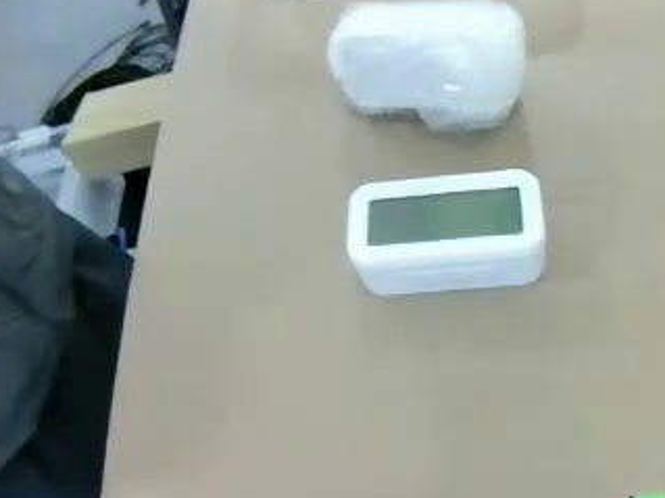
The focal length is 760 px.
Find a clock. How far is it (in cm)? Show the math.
Position in the image: (447, 234)
Endpoints: (349, 243), (542, 225)
Span in pixels = sqrt((542 - 349)^2 + (243 - 225)^2) = 194 px
Physical span: about 13.3 cm
Distance = focal length * physical span / span in pixels = 760 * 13.3 / 194 = 52.1 cm
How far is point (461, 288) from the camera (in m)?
0.544
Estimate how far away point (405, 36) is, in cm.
55.6
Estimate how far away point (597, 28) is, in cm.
64.0
